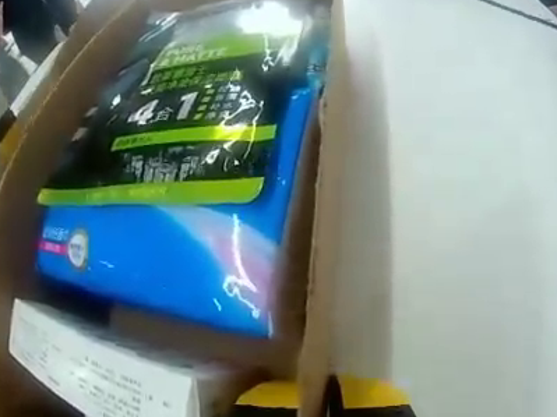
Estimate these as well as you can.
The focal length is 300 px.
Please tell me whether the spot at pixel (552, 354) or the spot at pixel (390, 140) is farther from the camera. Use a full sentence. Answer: For the spot at pixel (552, 354) versus the spot at pixel (390, 140), the deeper object is the spot at pixel (390, 140).
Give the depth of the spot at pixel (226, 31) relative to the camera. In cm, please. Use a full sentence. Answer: The spot at pixel (226, 31) is at a depth of 14.1 cm.
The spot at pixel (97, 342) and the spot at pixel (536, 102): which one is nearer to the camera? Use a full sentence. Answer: Of the spot at pixel (97, 342) and the spot at pixel (536, 102), nearest the camera position is the spot at pixel (97, 342).
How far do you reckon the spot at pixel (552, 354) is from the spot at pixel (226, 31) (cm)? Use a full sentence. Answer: The actual distance between the spot at pixel (552, 354) and the spot at pixel (226, 31) is close to 23.6 cm.
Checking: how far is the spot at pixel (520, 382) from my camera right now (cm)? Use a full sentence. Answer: The camera is separated from the spot at pixel (520, 382) by 8.0 cm.
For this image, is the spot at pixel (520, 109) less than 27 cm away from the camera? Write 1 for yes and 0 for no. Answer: 1
